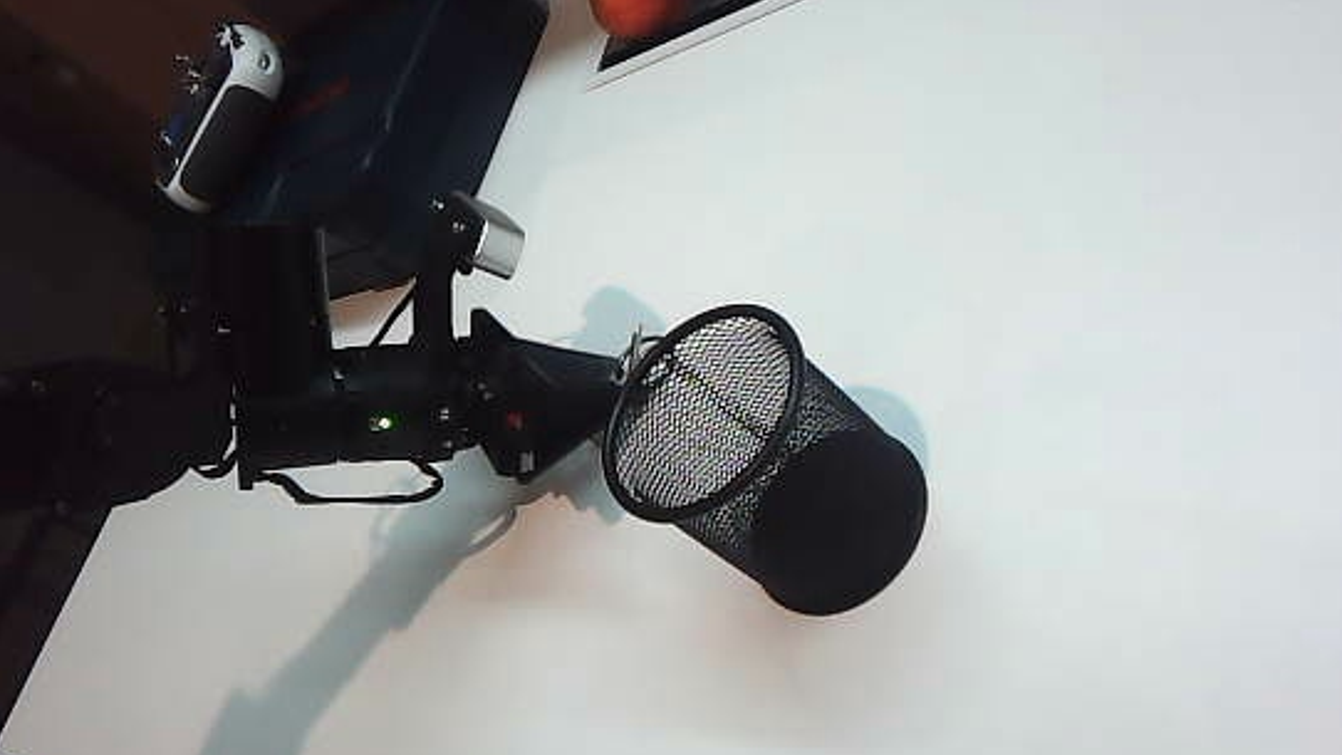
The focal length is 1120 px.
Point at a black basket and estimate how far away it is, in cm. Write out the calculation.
Pixel: (731, 444)
Opposite edges: (649, 355), (873, 592)
Size in the image = √((873 - 649)² + (592 - 355)²) = 326 px
Physical size ≈ 12.7 cm
Distance = focal length × physical size / size in the image = 1120 × 12.7 / 326 = 43.6 cm
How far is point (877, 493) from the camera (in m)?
0.427
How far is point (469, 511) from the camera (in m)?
0.658
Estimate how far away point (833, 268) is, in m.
0.548
